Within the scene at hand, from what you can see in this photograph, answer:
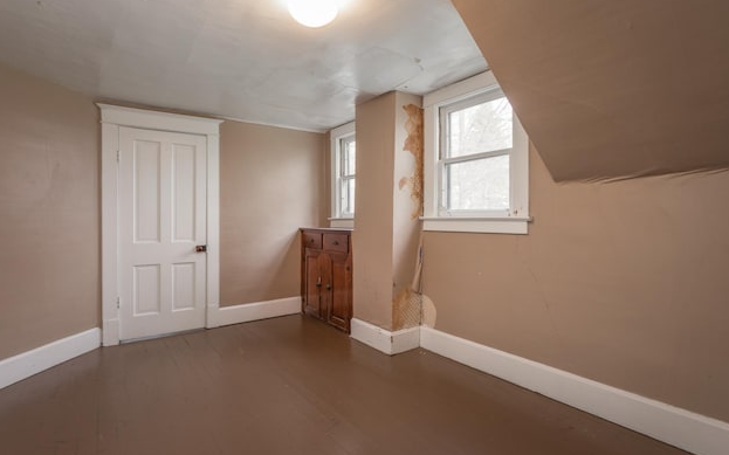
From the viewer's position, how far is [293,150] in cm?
439

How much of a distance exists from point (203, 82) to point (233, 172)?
4.00 ft

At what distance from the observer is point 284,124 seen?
166 inches

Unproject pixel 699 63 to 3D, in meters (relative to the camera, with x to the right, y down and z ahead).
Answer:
(1.30, -0.64, 1.46)

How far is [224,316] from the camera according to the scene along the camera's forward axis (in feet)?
12.9

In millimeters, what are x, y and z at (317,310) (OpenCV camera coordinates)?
(-520, 920, 4139)

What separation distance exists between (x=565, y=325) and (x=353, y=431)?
1.42 meters

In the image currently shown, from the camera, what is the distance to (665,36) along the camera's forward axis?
1.43 m

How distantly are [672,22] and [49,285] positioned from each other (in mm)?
4045

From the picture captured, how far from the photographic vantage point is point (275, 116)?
3.89m

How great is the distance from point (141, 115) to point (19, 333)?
6.52 ft

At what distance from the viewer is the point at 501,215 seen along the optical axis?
8.71 ft

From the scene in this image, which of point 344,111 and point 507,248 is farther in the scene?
point 344,111

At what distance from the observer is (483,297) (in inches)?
109

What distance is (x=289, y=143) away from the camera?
172 inches

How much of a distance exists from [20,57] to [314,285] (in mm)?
3031

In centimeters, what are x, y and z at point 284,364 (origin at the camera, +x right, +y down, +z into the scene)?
(-62, 106, 288)

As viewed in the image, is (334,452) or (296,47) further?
(296,47)

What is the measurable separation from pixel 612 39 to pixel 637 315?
4.66 feet

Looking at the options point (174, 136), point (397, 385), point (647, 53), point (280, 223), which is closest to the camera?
point (647, 53)

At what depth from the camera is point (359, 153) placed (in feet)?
11.4

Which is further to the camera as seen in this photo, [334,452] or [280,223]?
[280,223]

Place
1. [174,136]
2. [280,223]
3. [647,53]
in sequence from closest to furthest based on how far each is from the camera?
[647,53] < [174,136] < [280,223]
